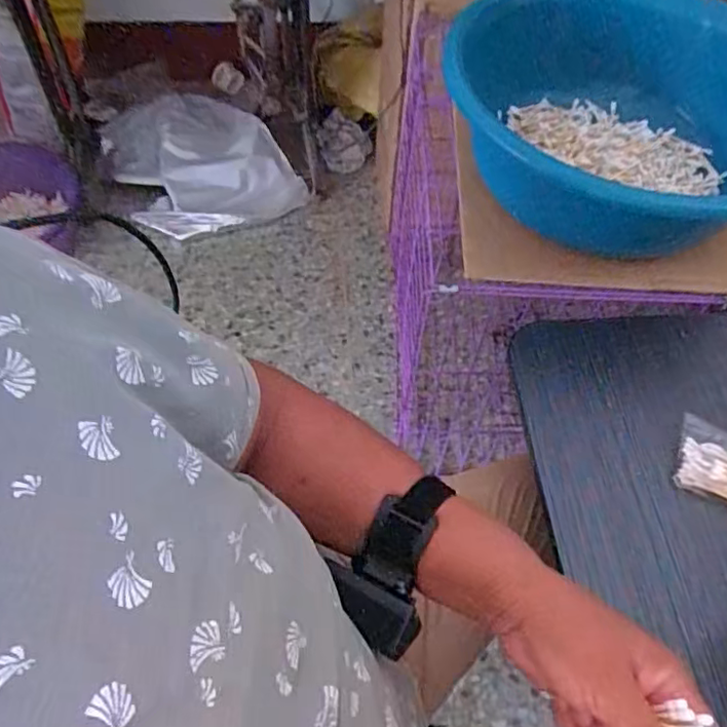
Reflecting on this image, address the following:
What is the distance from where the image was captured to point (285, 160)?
1420 mm

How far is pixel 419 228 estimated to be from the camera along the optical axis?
4.089 feet

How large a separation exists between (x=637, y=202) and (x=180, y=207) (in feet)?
3.461

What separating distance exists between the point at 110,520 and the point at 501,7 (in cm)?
67.5

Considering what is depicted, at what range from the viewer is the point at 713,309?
0.657 m

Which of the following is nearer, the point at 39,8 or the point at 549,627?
the point at 549,627

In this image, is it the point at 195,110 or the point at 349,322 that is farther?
the point at 195,110

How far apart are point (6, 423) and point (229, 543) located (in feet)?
0.331

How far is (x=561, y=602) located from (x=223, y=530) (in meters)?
0.196

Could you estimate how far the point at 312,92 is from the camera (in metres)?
1.392

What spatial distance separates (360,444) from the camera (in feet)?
1.324

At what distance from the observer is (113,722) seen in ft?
0.624

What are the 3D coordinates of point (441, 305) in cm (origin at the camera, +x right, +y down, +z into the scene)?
(15.3, -11.4, 122.7)

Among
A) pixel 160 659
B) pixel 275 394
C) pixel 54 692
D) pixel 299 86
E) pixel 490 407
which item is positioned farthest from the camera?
pixel 299 86

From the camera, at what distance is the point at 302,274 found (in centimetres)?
131.1

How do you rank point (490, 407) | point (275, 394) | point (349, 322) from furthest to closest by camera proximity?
1. point (349, 322)
2. point (490, 407)
3. point (275, 394)

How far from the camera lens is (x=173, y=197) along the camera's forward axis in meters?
1.365

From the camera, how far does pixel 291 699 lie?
0.254m

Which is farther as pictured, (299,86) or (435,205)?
(299,86)

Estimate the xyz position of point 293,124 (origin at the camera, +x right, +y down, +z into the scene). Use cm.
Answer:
(-16.3, -55.4, 144.4)

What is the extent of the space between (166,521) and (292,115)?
4.504 feet

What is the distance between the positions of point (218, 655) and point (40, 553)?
80mm

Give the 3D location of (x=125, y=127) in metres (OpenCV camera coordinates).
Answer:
(-0.540, -0.535, 1.412)
